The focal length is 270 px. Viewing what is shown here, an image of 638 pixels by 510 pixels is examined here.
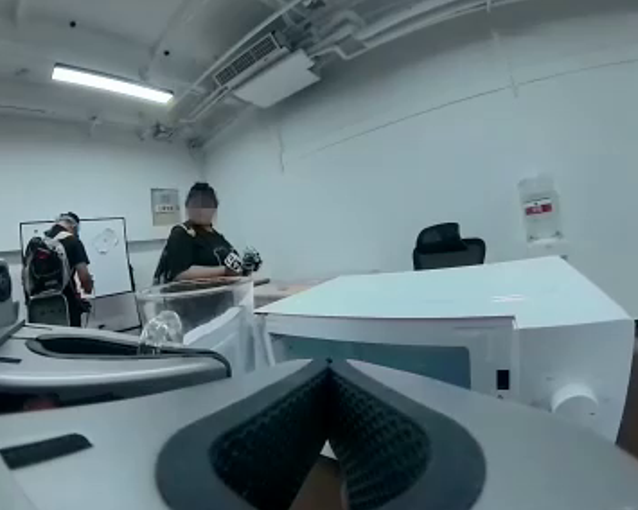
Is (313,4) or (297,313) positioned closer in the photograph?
(297,313)

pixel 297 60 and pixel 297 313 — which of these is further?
pixel 297 60

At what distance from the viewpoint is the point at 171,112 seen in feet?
10.61

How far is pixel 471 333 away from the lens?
23.1 centimetres

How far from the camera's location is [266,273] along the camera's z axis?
140.74 inches

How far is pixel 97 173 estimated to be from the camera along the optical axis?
303.8 cm

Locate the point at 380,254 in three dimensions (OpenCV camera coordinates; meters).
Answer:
(0.593, -0.005, 2.598)

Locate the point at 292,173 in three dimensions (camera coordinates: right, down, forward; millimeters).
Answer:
(-328, -972, 3138)

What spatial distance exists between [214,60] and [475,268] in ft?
11.81

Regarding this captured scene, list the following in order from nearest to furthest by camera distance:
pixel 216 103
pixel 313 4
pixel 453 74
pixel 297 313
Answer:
pixel 297 313 < pixel 313 4 < pixel 453 74 < pixel 216 103

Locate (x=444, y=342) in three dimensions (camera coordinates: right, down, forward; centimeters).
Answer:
(12.3, 8.8, 24.9)

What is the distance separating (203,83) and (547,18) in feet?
12.16

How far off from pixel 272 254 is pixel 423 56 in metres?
2.81

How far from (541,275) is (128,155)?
14.909 ft

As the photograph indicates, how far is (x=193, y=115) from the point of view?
3.24 metres

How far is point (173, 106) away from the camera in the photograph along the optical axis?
9.426 feet

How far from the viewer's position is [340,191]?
2.78 m

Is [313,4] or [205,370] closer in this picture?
[205,370]

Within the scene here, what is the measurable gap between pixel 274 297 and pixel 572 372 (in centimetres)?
197.1

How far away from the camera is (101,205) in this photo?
308.6 cm

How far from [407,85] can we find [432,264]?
178.0 centimetres

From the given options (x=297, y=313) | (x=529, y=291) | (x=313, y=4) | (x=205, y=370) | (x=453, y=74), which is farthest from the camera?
(x=453, y=74)

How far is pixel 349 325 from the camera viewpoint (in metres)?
0.31
